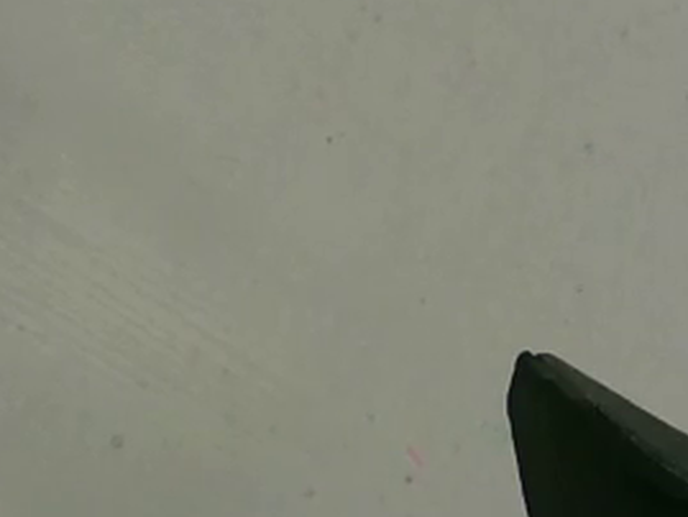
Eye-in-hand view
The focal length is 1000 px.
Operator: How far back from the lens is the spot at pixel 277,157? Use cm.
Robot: 38.5 cm
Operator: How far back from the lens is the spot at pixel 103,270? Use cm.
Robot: 34.1 cm
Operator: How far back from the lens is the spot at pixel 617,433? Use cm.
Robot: 11.6 cm
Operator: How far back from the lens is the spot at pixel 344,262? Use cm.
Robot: 40.4 cm
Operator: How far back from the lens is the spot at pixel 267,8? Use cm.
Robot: 38.3 cm
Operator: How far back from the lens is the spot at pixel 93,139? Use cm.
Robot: 33.9 cm
